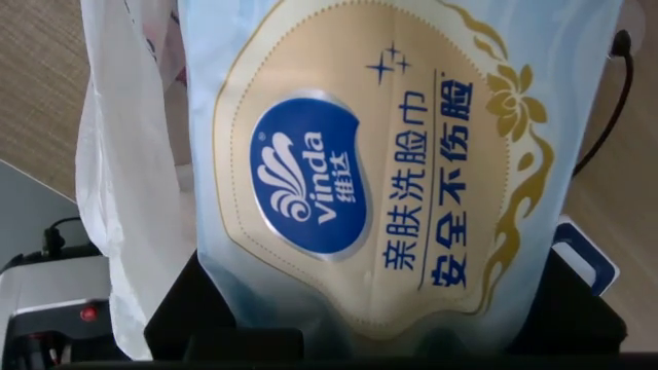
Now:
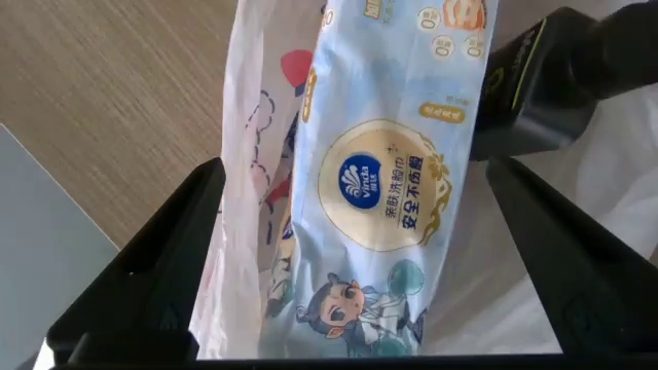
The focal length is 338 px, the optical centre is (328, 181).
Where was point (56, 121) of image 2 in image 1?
out of view
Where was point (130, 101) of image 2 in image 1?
out of view
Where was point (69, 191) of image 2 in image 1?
out of view
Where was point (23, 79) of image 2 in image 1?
out of view
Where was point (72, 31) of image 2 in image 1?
out of view
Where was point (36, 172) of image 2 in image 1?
out of view
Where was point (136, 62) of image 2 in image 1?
out of view
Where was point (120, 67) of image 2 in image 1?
out of view
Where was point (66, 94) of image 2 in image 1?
out of view
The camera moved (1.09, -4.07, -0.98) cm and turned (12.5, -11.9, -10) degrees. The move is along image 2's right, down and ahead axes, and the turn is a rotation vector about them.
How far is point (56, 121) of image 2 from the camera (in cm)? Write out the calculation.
Same point in image 1: out of view, so can't triangulate
Depth by eye ≈ 24.2 cm
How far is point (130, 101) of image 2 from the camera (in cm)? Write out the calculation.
Same point in image 1: out of view, so can't triangulate
Depth by eye ≈ 24.7 cm
